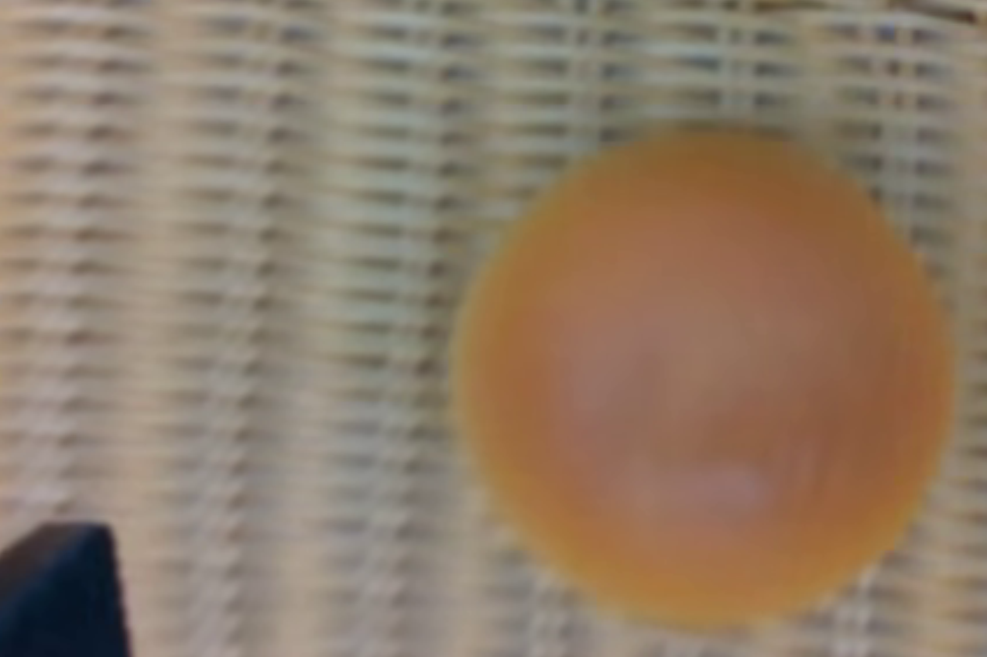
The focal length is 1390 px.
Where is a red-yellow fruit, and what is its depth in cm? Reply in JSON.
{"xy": [702, 372], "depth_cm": 17.3}
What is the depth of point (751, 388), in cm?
17.3
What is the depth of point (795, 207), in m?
0.18
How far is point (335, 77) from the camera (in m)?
0.22
